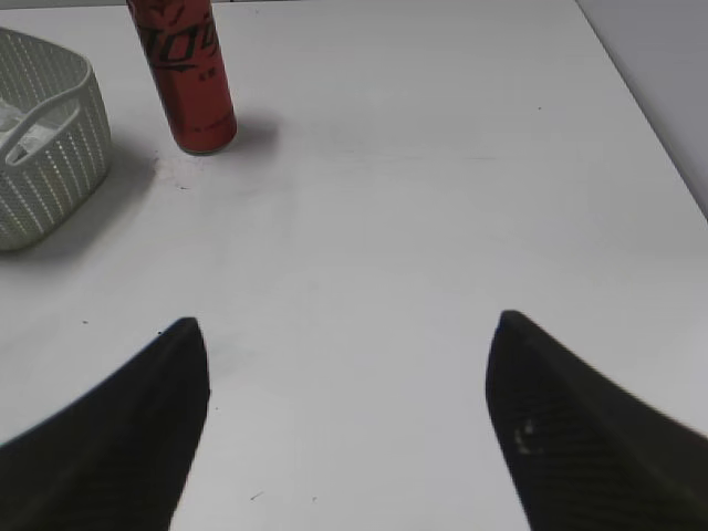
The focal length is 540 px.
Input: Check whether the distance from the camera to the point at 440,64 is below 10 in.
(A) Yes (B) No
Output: (B)
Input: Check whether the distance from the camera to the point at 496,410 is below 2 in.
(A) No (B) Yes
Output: (A)
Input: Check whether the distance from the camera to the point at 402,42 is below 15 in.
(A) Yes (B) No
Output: (B)
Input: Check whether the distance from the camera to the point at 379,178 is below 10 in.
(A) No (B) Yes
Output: (A)
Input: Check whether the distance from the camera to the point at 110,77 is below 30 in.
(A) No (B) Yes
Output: (B)
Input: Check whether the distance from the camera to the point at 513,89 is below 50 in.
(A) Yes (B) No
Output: (A)
